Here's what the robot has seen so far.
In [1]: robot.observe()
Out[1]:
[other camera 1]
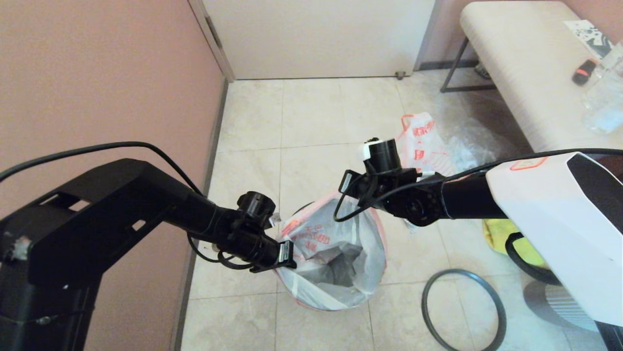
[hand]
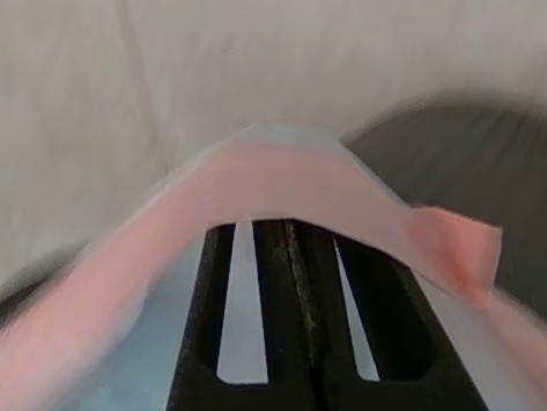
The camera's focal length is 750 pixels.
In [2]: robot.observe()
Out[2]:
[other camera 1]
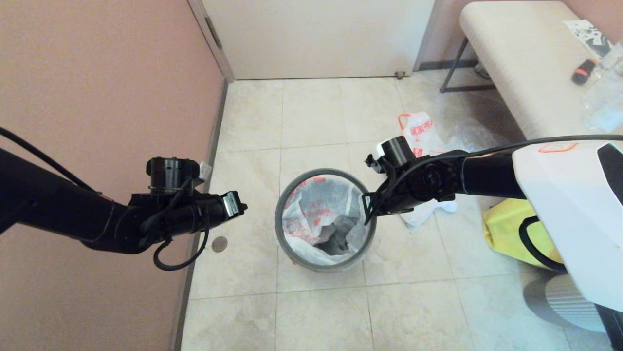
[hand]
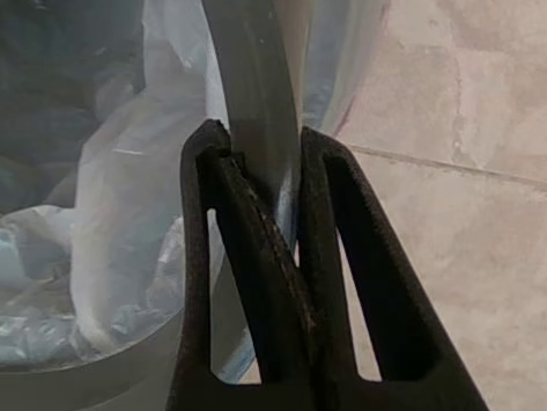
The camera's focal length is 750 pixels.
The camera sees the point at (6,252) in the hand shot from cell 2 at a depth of 0.210m.
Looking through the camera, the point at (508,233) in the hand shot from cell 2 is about 0.473m away.
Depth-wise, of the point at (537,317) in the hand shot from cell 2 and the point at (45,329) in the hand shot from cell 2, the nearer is the point at (45,329) in the hand shot from cell 2.
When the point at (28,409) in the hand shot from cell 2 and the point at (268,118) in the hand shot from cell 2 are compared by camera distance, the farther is the point at (28,409) in the hand shot from cell 2.
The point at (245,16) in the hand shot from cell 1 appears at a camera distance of 0.476m.
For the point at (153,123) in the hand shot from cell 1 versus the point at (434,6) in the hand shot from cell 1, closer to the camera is the point at (434,6) in the hand shot from cell 1.
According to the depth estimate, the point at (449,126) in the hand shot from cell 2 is 0.441m from the camera.
